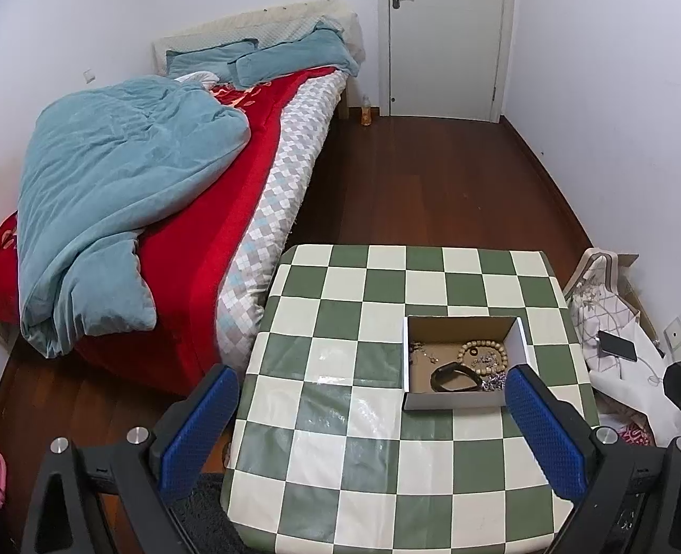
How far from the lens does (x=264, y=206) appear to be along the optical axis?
765 millimetres

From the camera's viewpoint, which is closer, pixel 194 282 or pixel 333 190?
pixel 194 282

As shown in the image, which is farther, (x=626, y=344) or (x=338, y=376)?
(x=626, y=344)

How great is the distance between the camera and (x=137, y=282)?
0.520 meters

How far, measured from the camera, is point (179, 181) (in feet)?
2.321

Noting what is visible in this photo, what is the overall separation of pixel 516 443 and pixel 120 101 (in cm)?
149.5

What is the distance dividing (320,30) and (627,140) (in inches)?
72.34

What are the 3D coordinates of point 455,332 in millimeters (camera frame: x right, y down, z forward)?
(177, 87, 476)

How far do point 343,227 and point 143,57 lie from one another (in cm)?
226.3

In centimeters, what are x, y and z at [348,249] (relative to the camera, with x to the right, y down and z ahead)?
(1.7, -5.6, 66.3)

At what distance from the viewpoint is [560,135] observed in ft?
4.172

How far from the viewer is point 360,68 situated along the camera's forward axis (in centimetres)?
194.1

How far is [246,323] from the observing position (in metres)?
0.573

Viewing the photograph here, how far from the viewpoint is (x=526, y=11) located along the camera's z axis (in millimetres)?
1268

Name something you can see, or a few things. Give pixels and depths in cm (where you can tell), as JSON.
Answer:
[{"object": "checkered table", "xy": [345, 494], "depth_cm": 36.2}, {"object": "cardboard box", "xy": [460, 401], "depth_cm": 39.9}, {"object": "wooden bead bracelet", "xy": [483, 352]}]

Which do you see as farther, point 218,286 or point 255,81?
point 255,81

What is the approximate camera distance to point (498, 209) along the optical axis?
4.603 ft

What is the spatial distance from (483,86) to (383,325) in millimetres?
2225
